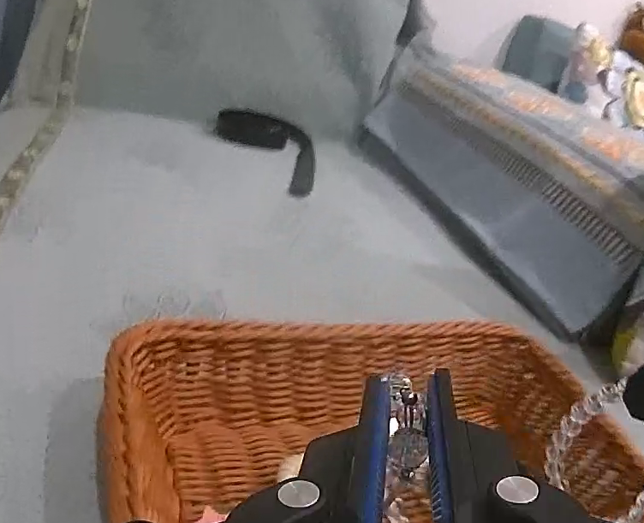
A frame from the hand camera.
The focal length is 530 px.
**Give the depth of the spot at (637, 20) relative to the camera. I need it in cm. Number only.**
134.9

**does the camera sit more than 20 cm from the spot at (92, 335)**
yes

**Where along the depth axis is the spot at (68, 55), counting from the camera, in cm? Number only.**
86.3

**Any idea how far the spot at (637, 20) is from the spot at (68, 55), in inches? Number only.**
63.4

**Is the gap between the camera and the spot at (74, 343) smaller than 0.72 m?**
yes

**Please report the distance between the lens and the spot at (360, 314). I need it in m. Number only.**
0.469

